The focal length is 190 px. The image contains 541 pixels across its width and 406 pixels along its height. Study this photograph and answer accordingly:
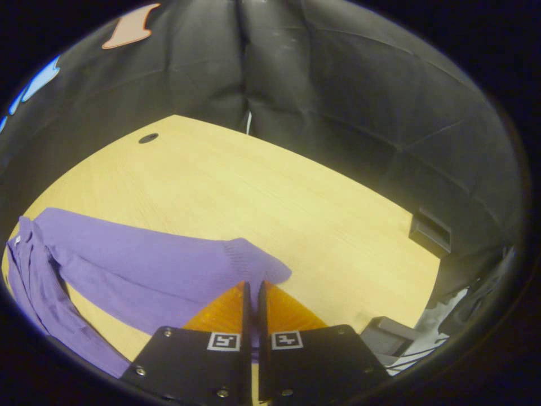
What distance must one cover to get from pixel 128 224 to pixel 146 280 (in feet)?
0.299

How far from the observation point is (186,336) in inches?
2.03

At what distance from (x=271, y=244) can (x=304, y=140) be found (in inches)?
18.24

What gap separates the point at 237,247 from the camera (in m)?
0.157

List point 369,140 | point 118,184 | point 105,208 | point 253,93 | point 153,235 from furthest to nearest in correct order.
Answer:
point 253,93
point 369,140
point 118,184
point 105,208
point 153,235

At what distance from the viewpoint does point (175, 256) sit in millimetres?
144

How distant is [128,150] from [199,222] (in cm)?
28.6

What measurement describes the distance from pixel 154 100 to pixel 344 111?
558mm

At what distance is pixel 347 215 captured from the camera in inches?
7.72

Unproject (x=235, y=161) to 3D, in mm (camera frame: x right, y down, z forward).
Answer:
(-51, -69, 256)

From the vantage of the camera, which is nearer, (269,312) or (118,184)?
(269,312)

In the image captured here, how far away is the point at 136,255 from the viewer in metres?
0.135

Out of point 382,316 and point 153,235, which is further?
point 153,235

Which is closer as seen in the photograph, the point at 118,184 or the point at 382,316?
the point at 382,316

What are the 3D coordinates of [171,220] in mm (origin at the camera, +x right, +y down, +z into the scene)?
(-110, 21, 180)

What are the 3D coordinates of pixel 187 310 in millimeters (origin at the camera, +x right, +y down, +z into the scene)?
(-64, 99, 111)

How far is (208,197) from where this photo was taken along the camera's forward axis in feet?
0.675

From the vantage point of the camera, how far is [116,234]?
147mm

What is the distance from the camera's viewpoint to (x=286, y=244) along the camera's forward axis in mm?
172

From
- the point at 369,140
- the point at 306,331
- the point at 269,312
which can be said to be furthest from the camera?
the point at 369,140

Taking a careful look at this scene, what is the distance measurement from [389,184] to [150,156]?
0.607 metres

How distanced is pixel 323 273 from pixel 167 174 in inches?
9.76

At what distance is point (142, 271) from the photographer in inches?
4.99
